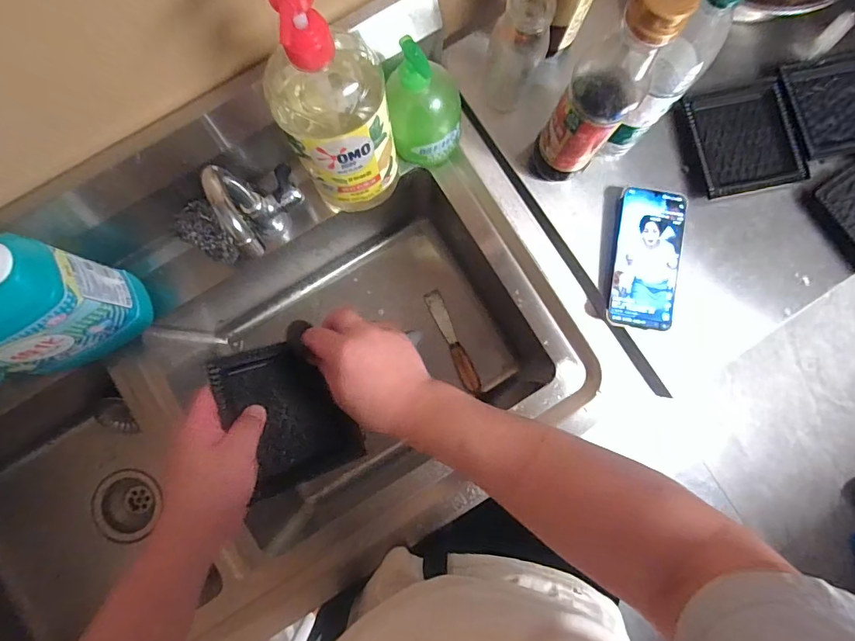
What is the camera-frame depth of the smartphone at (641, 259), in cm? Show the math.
Opposite edges: (654, 190), (637, 328)
Actual size across the view ≈ 16.3 cm
Apparent size = √((654 - 637)² + (328 - 190)²) = 139 px
Focal length ≈ 440 px
Depth = focal length × actual size / apparent size = 440 × 16.3 / 139 = 51.6 cm
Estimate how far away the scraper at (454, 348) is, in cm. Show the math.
Opposite edges: (429, 292), (477, 395)
Actual size across the view ≈ 18.9 cm
Apparent size = √((477 - 429)² + (395 - 292)²) = 114 px
Depth = focal length × actual size / apparent size = 440 × 18.9 / 114 = 72.9 cm
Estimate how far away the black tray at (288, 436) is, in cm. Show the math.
Opposite edges: (259, 348), (312, 479)
Actual size across the view ≈ 13.9 cm
Apparent size = √((312 - 259)² + (479 - 348)²) = 141 px
Depth = focal length × actual size / apparent size = 440 × 13.9 / 141 = 43.4 cm
